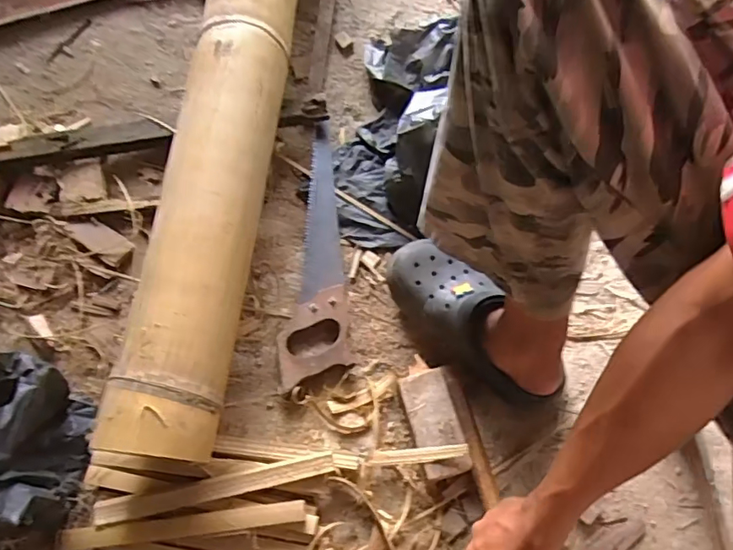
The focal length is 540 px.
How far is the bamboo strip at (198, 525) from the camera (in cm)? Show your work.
Opposite edges: (62, 544), (306, 510)
True span ≈ 27.5 cm
Span in the image = √((306 − 62)² + (544 − 510)²) = 246 px
Depth = focal length × true span ÷ span in the image = 540 × 27.5 ÷ 246 = 60.4 cm
